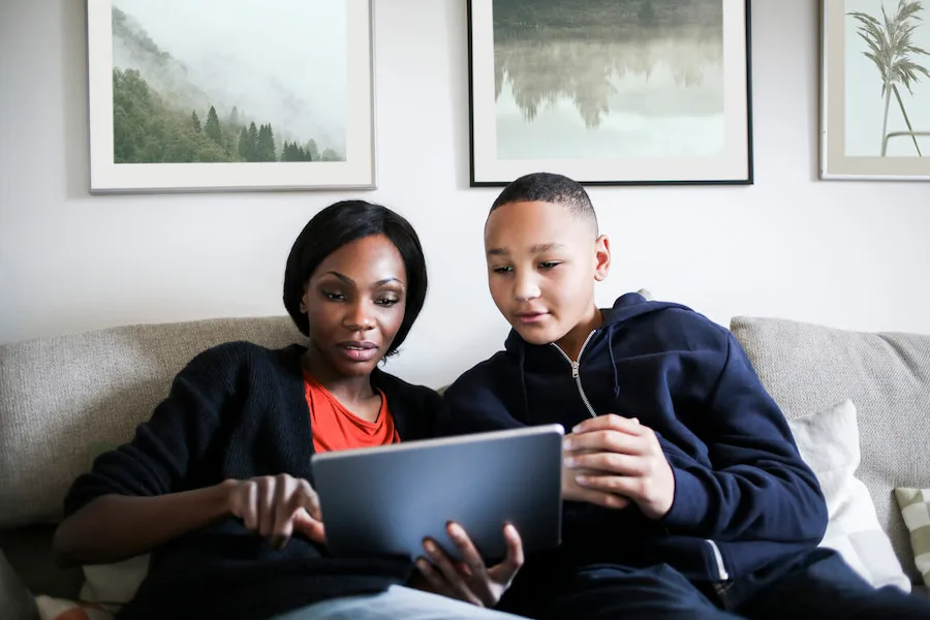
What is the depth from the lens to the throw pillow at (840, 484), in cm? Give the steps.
Opposite edges: (819, 411), (875, 587)
Actual size across the line of sight ≈ 35.6 cm
Size in pixels = √((875 − 819)² + (587 − 411)²) = 185 px
Focal length ≈ 770 px
Depth = focal length × actual size ÷ size in pixels = 770 × 35.6 ÷ 185 = 148.2 cm
